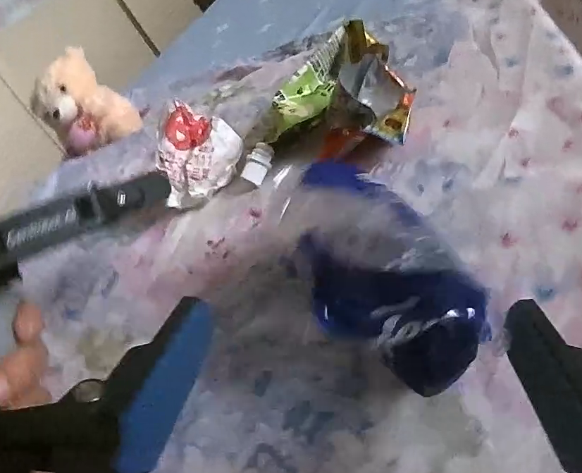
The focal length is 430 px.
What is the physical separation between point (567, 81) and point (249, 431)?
0.769 ft

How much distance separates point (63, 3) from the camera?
4.990 ft

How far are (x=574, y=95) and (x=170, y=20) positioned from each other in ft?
7.480

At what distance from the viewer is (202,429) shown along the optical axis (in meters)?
0.182

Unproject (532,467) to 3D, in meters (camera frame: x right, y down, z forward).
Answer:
(0.068, 0.072, 0.102)

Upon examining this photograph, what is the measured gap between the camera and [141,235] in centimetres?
33.5

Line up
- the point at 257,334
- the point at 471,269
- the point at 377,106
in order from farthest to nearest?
the point at 377,106
the point at 257,334
the point at 471,269

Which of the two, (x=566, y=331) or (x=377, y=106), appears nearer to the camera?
(x=566, y=331)

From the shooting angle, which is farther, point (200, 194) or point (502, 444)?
point (200, 194)

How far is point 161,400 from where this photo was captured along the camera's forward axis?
8.9cm

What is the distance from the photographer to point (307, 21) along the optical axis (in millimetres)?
737

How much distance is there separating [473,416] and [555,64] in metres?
0.198

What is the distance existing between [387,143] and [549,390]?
18.3cm

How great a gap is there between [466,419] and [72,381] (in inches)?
9.96

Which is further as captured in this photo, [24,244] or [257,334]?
[257,334]

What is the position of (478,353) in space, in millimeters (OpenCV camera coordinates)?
(63, 42, 137)

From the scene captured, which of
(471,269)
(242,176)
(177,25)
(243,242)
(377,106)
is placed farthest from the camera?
(177,25)

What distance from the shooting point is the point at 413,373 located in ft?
0.393

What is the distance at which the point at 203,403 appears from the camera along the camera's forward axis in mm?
192

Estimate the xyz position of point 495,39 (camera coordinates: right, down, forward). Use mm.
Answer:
(136, -131, 247)

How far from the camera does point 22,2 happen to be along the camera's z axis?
135.5 centimetres

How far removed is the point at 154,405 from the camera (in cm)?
8.6

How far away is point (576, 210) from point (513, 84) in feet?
0.333
